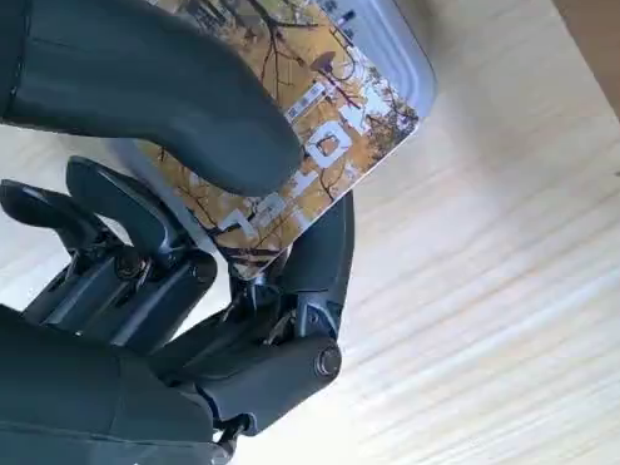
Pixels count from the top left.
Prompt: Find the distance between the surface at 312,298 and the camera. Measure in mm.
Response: About 134 mm.

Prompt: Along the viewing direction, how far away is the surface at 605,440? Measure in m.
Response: About 0.21 m.

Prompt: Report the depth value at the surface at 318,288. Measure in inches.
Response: About 5 in.

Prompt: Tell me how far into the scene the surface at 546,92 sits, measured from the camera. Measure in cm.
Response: About 17 cm.

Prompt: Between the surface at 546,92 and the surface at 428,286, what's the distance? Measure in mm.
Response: About 72 mm.

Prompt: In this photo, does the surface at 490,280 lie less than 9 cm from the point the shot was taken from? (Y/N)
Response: N.

